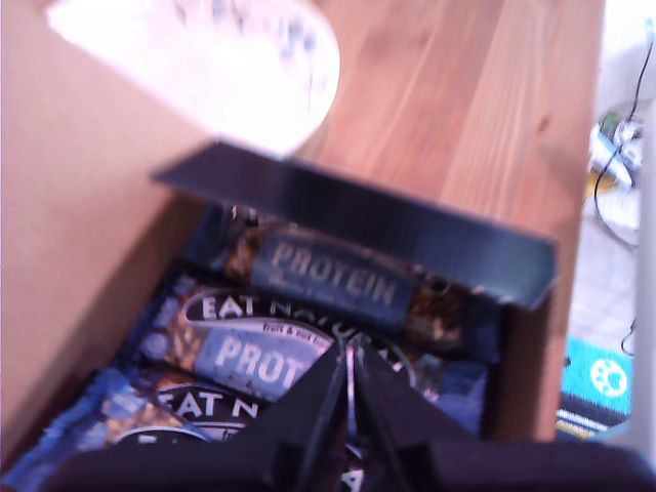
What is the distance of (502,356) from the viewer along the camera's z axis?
0.19 meters

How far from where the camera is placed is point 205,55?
0.33m

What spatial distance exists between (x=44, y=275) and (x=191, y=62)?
225mm

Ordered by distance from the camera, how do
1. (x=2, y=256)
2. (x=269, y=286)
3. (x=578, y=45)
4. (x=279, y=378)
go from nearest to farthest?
(x=2, y=256) < (x=279, y=378) < (x=269, y=286) < (x=578, y=45)

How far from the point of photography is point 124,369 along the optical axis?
0.17m

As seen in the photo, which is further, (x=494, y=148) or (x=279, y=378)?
(x=494, y=148)

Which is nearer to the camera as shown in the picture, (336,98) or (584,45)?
(336,98)

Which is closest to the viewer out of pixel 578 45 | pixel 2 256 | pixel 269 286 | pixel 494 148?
pixel 2 256

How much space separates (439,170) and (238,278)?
161mm

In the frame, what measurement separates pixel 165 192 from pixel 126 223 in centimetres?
1.9

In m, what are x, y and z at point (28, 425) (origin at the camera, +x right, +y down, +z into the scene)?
(-0.092, 0.052, 0.139)

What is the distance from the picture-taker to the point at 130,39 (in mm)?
325

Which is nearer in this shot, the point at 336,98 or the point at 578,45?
the point at 336,98

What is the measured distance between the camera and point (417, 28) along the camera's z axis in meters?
0.37

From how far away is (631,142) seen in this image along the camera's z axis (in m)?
1.32

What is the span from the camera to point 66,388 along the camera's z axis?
0.15 metres

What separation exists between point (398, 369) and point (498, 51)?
0.29 m

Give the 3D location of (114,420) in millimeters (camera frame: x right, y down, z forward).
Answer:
(-69, 53, 145)

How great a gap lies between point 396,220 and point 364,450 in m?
0.08

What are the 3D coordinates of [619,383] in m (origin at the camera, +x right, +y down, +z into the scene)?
(0.623, 0.289, 1.020)

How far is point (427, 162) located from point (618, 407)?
0.97m

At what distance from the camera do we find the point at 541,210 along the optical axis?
0.938 feet

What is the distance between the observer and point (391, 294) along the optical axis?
0.618 feet
